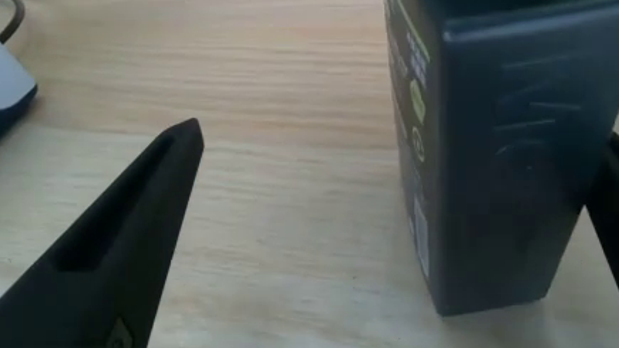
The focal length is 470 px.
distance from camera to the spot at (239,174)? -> 185 mm
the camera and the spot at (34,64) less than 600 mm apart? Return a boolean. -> true
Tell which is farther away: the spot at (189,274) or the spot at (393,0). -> the spot at (189,274)
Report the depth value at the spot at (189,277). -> 158 mm
